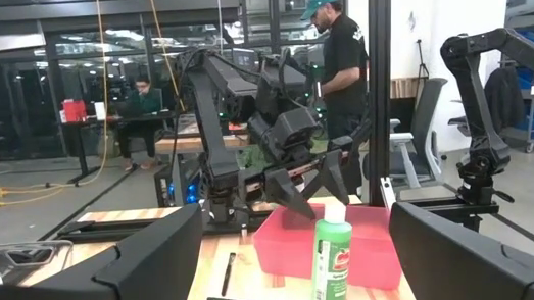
Prompt: What's the fingertip-to-target distance if the target is the white cap at (334, 208)?
a: 613 millimeters
b: 347 millimeters
Response: b: 347 millimeters

Prompt: Should the hand be moved left or right to match up with the green bottle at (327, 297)?
a: left
b: right
Response: b: right

Prompt: up or down, tool frame, gripper line to the green bottle, how far
a: 273 millimeters down
b: 273 millimeters up
Response: a: 273 millimeters down

Prompt: How far is the green bottle beyond where the jaws currently end, along the gripper axis?
a: 161 millimeters
b: 264 millimeters
Response: b: 264 millimeters

